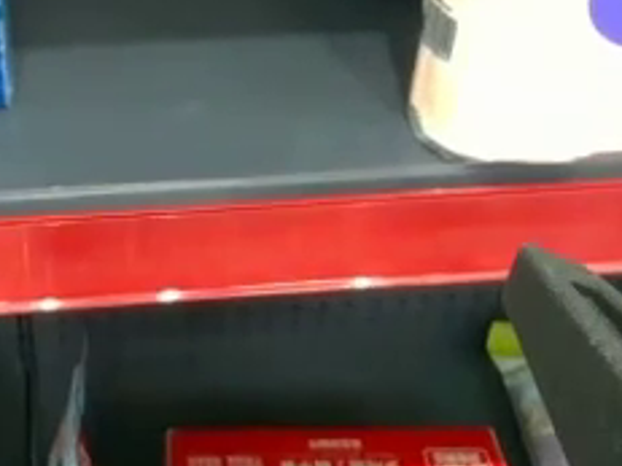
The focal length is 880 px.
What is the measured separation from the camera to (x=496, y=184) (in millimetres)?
402

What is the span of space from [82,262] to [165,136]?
7.5 centimetres

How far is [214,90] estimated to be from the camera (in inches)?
17.17

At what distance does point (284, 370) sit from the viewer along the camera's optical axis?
82.0 cm

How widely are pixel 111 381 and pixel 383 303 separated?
26.0cm

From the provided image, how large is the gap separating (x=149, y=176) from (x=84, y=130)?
0.161ft

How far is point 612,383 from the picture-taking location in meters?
0.113

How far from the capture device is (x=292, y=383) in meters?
0.814

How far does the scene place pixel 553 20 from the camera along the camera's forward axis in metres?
0.374

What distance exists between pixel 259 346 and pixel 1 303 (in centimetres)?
49.3

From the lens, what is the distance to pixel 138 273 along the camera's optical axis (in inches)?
14.39

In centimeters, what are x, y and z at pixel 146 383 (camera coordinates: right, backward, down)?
(-14.6, -78.1, 13.6)

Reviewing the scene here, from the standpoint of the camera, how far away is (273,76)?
1.479ft

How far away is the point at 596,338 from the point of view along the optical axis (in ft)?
0.387

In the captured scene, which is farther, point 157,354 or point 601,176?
point 157,354

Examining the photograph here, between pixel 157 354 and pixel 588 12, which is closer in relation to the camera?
pixel 588 12

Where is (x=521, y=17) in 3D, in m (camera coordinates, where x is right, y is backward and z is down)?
(0.077, -0.374, -0.081)

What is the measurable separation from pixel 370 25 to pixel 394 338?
42.0 cm

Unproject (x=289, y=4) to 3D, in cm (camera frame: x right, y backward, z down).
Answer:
(-1.4, -51.4, -12.6)

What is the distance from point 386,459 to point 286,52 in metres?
0.305
